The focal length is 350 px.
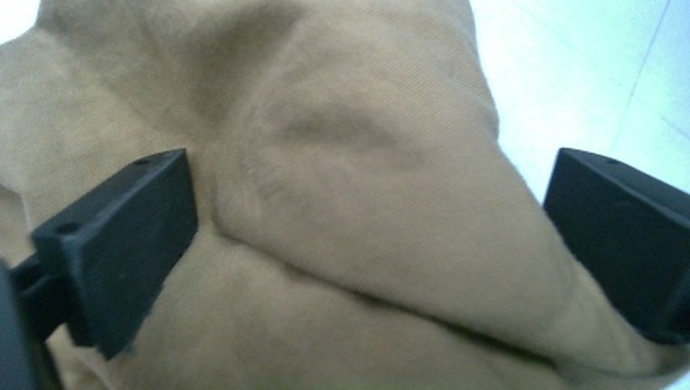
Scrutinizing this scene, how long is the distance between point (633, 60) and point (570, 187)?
0.168m

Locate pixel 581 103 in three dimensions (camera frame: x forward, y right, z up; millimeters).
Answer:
(176, 119, 46)

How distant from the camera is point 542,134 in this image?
16.5cm

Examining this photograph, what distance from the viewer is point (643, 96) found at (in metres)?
0.188

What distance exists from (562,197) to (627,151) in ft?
0.421

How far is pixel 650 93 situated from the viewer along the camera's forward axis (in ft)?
0.622

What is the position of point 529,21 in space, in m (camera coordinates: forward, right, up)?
(0.180, 0.095, 0.089)

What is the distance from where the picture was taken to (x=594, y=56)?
186 mm

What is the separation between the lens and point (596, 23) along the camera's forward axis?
192mm

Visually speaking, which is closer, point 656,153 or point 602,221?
point 602,221

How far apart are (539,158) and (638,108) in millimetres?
76

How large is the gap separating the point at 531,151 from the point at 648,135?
76mm

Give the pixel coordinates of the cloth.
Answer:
[358, 202]

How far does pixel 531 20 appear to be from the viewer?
0.180 meters

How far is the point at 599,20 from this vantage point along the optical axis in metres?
0.193

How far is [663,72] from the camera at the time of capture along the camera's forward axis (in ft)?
0.642

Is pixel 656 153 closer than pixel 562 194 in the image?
No

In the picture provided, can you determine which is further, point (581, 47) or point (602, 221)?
point (581, 47)
